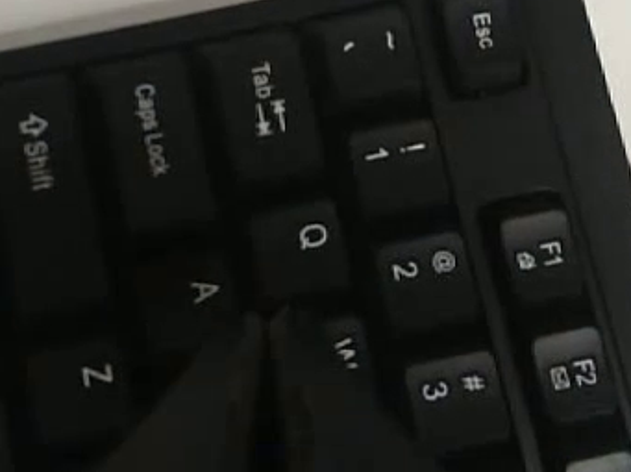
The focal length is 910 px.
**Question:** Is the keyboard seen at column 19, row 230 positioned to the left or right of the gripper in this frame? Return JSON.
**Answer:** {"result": "left"}

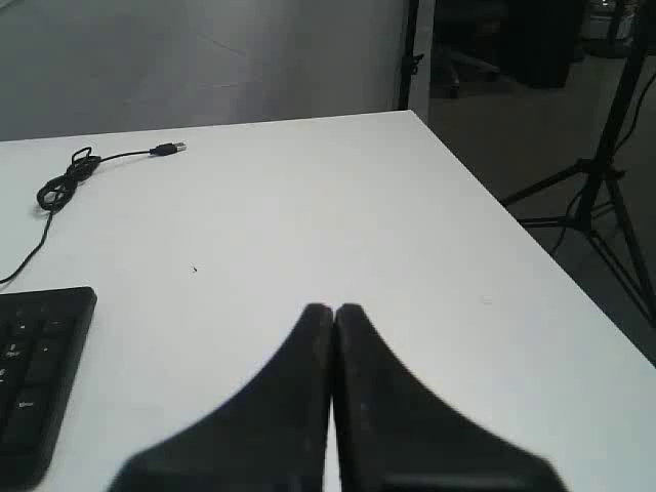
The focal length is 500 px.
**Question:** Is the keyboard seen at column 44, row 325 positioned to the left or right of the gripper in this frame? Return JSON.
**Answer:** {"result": "left"}

